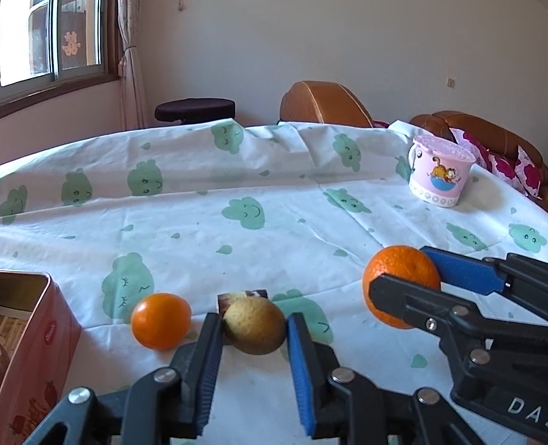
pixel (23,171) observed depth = 10.5 inches
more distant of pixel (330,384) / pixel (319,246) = pixel (319,246)
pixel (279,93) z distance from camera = 89.5 inches
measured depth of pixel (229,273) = 8.5 inches
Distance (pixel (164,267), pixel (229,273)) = 2.1 inches
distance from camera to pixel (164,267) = 8.4 inches
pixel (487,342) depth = 3.0 inches
